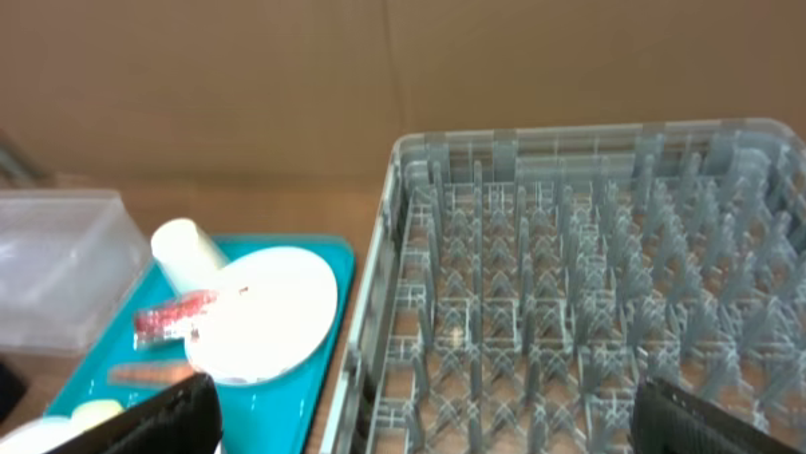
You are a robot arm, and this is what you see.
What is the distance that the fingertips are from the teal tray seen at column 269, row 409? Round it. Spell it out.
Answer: forty-two centimetres
